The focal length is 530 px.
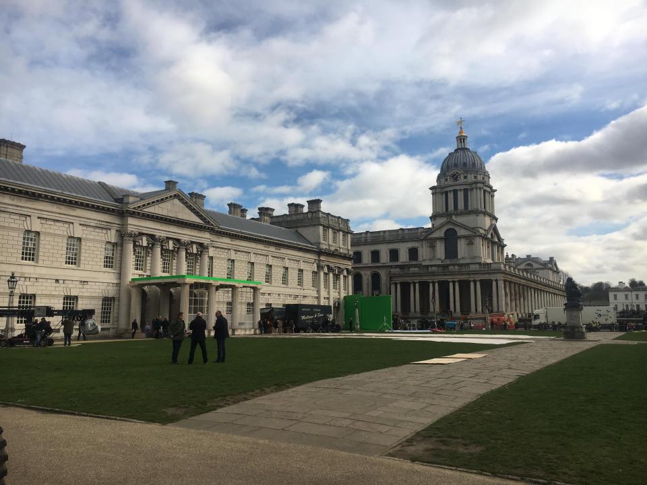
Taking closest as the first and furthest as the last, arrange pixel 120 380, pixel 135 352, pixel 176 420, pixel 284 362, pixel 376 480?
pixel 376 480
pixel 176 420
pixel 120 380
pixel 284 362
pixel 135 352

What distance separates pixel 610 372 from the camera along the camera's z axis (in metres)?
14.7

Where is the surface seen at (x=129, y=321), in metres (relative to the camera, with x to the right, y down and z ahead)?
(-15.10, 6.17, 41.53)

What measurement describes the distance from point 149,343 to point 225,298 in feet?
69.0

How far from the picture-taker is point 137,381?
1309 cm

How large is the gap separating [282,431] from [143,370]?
343 inches

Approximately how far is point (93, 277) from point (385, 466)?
3826 centimetres

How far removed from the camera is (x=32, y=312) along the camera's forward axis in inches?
1222

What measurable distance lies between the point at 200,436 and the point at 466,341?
82.9ft

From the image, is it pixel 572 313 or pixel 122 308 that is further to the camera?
pixel 122 308

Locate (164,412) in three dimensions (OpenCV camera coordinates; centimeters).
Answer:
(-285, 305, 954)

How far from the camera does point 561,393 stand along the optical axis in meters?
11.0

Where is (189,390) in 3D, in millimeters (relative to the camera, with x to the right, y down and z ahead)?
(-2929, 3222, 11609)

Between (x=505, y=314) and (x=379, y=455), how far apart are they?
2971 inches

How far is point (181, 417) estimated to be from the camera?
30.4ft

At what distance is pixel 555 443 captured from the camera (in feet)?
23.5

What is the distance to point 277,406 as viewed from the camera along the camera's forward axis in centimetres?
998

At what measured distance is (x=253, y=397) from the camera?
1101 centimetres

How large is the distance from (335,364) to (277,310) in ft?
126

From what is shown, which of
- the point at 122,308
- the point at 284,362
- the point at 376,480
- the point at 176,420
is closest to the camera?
the point at 376,480

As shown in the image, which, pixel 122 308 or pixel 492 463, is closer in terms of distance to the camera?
pixel 492 463

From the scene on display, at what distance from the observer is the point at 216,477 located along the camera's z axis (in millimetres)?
6047

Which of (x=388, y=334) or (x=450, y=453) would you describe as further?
(x=388, y=334)
